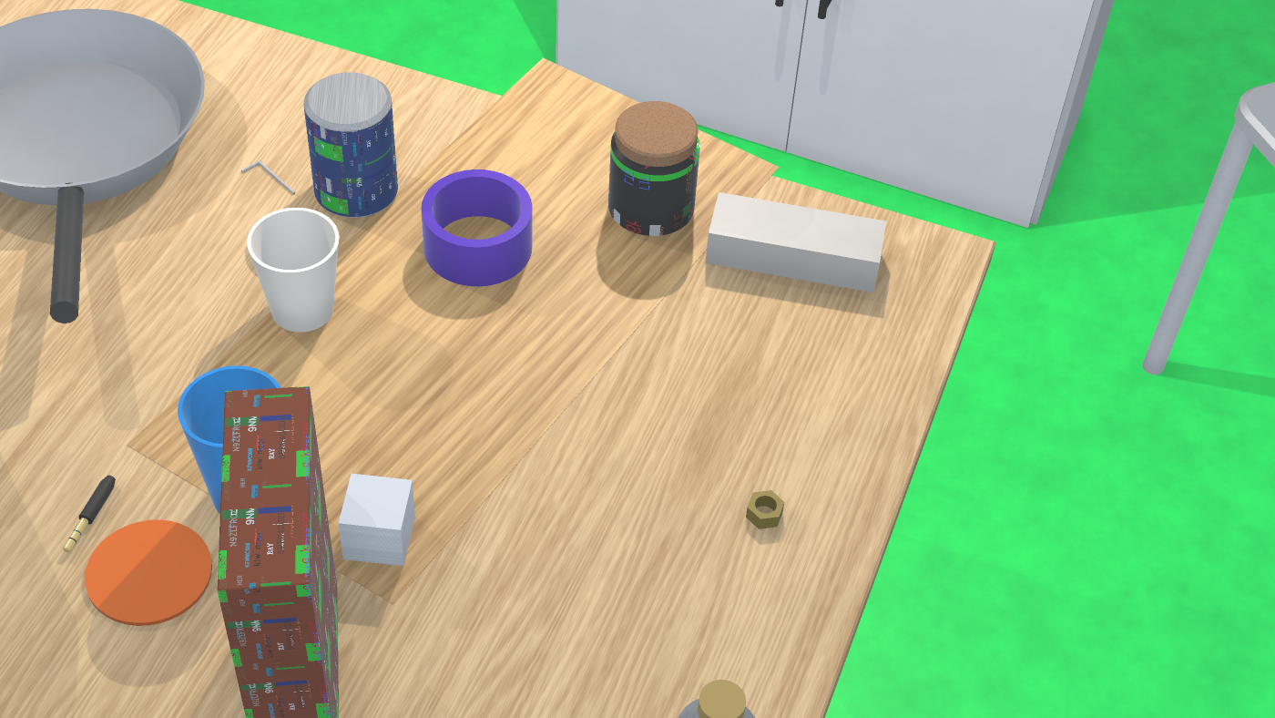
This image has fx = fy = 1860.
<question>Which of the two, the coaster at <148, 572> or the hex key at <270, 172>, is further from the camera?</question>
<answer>the hex key</answer>
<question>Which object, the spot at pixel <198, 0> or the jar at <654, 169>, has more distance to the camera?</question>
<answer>the spot at pixel <198, 0></answer>
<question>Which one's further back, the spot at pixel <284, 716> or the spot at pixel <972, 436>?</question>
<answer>the spot at pixel <972, 436></answer>
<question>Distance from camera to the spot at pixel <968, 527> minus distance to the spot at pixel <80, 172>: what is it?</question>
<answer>2.0 ft</answer>
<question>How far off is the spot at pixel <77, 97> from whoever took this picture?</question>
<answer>5.6 ft</answer>
